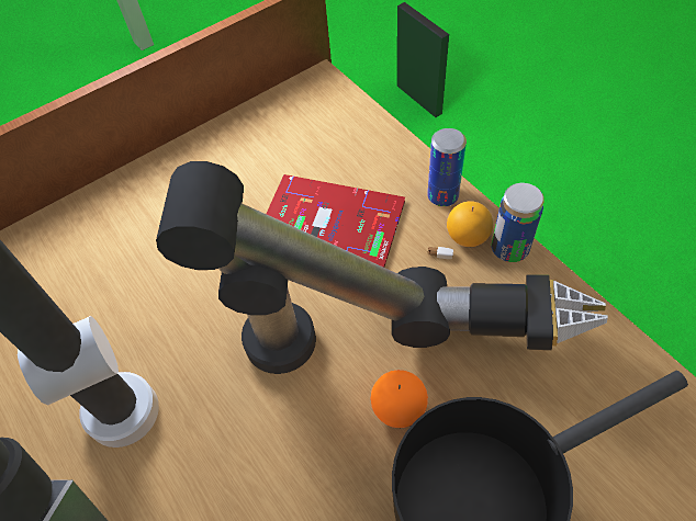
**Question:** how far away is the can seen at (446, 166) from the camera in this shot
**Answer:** 96.9 cm

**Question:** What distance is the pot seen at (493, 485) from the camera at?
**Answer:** 79.0 cm

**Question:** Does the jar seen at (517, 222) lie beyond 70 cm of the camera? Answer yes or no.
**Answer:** Yes

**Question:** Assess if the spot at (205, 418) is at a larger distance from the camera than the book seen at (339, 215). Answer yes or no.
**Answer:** No

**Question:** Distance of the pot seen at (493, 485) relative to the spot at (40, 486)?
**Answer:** 56.2 cm

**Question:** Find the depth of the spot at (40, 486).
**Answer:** 40.8 cm

